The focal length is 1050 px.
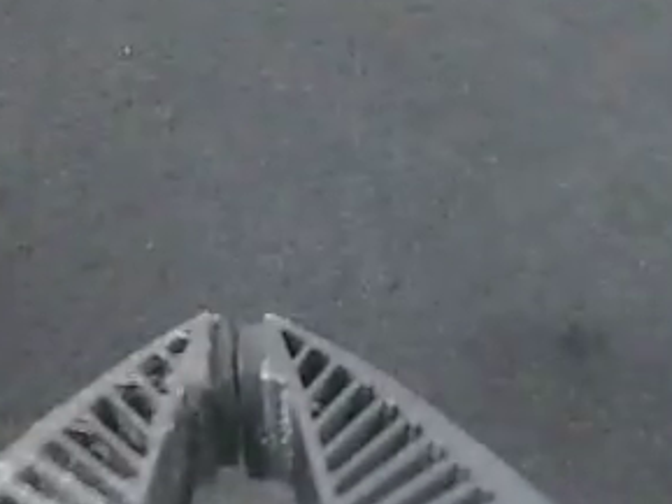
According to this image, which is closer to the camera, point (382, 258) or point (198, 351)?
point (198, 351)

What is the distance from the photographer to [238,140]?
23.9cm

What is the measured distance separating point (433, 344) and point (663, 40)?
0.10 meters

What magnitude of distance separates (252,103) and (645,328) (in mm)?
103

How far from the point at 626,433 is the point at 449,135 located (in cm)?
7.8

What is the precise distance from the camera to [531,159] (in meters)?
0.23

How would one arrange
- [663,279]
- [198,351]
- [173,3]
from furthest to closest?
[173,3], [663,279], [198,351]

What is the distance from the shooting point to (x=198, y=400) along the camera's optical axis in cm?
12.4

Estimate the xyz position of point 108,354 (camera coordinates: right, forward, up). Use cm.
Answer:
(-4.6, 21.2, -2.1)

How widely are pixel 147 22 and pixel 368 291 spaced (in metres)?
0.10

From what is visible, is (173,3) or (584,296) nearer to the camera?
(584,296)

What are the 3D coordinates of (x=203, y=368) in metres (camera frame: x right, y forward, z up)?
(-0.016, 0.126, -0.014)

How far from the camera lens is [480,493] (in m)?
0.10

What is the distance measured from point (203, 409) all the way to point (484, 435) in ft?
0.27

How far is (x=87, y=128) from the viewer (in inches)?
9.69

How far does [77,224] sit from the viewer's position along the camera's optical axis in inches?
9.12

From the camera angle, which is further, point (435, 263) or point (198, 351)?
point (435, 263)

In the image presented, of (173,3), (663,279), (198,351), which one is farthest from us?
(173,3)

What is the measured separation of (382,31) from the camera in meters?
0.25

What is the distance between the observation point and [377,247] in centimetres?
21.9

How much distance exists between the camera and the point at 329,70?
0.815 feet

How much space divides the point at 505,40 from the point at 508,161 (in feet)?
0.12

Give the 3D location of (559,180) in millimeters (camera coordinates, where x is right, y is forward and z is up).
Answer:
(48, 224, 15)
